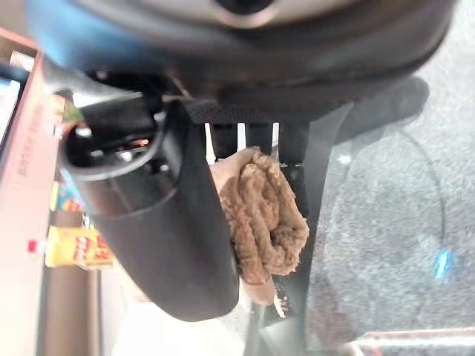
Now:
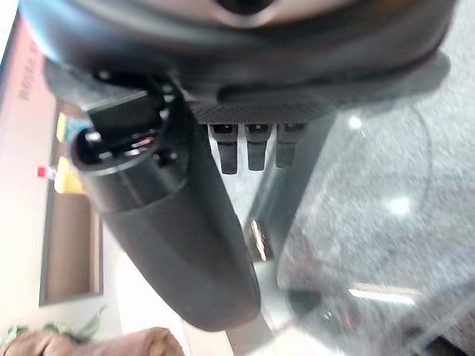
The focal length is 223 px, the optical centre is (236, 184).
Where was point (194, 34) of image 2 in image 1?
on the gripper
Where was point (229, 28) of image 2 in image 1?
on the gripper
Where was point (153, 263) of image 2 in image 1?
on the gripper
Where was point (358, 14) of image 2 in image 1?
on the gripper
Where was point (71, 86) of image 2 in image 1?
moved
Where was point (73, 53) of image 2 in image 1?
on the gripper
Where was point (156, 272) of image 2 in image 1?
on the gripper
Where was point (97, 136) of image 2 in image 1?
on the gripper
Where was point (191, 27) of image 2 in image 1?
on the gripper
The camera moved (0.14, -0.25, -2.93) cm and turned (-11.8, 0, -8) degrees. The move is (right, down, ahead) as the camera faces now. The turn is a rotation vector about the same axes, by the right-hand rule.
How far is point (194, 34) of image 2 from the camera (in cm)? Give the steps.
Match in image 1: it moves with the camera, so can't triangulate
Depth ≈ 4.8 cm
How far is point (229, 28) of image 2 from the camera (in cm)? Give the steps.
Match in image 1: it moves with the camera, so can't triangulate
Depth ≈ 4.8 cm
